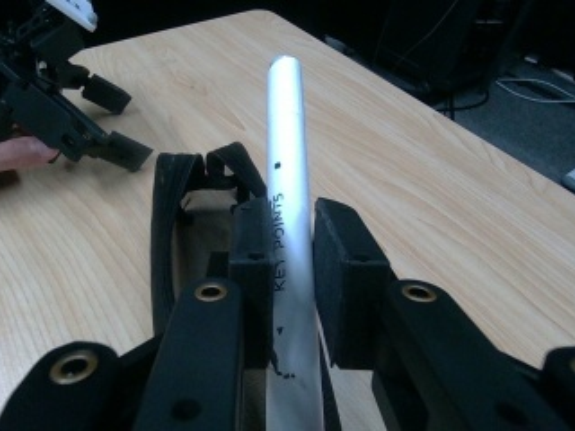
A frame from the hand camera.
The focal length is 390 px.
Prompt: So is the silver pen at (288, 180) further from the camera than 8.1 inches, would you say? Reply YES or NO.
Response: NO

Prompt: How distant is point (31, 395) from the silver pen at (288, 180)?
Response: 3.2 inches

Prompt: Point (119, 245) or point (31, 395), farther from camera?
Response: point (119, 245)

